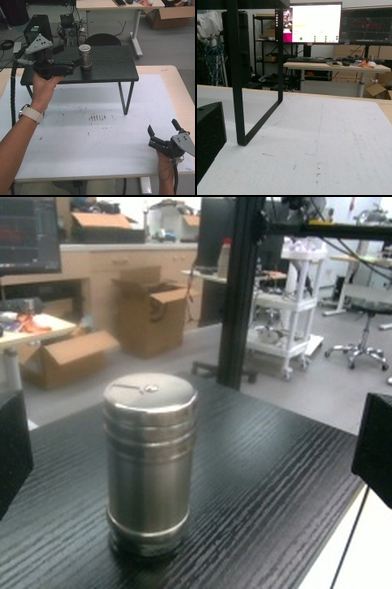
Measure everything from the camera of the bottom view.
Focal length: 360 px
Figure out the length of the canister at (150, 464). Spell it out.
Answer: three inches
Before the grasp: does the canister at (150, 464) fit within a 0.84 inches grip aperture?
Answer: no
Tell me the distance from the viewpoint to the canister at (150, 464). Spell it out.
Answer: six inches
